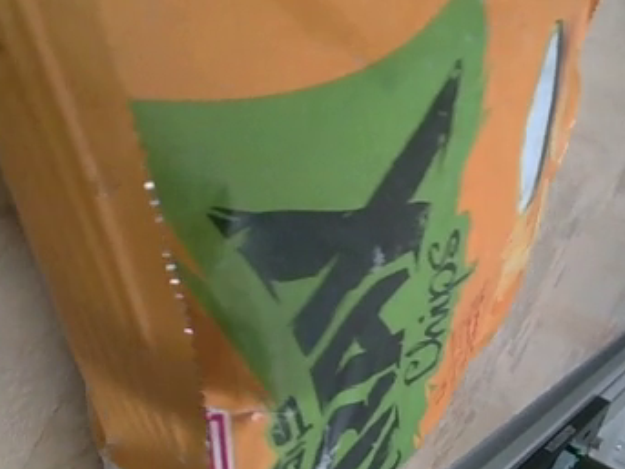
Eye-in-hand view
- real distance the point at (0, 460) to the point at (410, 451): 97 mm
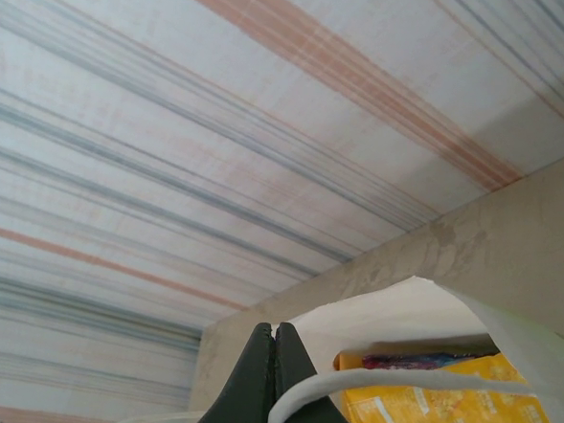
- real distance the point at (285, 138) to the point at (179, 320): 758 mm
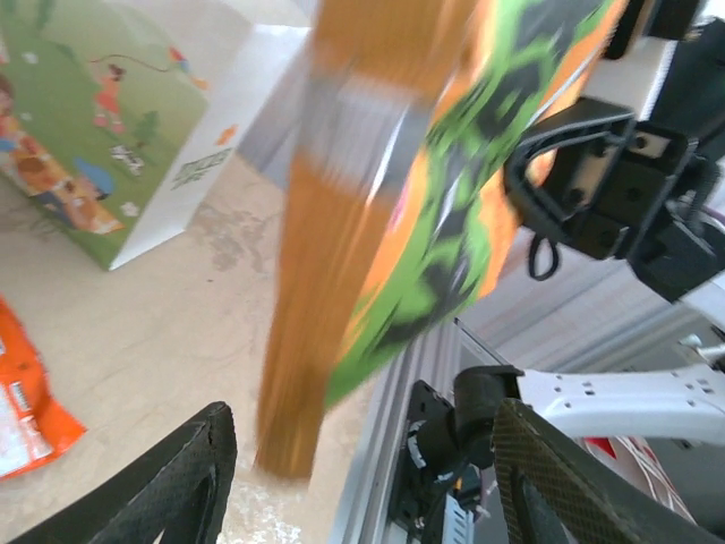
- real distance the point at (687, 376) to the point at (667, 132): 317 mm
